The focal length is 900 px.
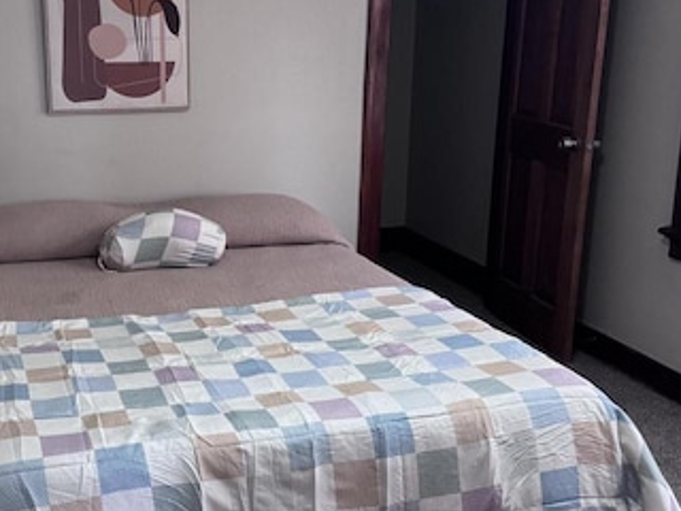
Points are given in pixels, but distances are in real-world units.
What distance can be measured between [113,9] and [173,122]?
1.69 feet

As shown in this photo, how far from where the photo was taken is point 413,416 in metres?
2.11

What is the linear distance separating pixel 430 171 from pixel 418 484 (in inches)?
134

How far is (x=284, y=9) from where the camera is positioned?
374cm

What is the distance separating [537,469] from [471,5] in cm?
320

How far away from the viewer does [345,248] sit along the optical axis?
3.56 metres

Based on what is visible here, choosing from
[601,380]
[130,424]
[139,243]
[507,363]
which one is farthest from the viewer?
[601,380]

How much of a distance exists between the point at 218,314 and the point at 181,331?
186 mm

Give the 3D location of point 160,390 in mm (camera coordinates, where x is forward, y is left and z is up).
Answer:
(2165, 433, -324)

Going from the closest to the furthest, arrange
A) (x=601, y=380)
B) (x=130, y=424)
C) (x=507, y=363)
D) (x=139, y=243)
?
(x=130, y=424) → (x=507, y=363) → (x=139, y=243) → (x=601, y=380)

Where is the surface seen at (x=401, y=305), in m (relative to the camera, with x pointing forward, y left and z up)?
(2.86, -0.18, -0.15)

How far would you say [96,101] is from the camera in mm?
3473

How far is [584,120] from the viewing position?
3685mm

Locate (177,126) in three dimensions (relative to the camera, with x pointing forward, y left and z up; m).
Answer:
(3.66, 0.67, 0.53)

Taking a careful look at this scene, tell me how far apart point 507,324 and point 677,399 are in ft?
2.93

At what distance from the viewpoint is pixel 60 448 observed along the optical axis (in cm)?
187

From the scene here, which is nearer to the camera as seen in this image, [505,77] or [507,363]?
[507,363]

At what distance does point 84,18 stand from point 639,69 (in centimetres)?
223

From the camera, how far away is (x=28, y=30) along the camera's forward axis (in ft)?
10.9

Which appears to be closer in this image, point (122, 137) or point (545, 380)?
point (545, 380)

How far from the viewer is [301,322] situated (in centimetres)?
268

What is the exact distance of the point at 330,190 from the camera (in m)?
4.02

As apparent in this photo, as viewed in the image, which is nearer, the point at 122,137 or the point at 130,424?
the point at 130,424
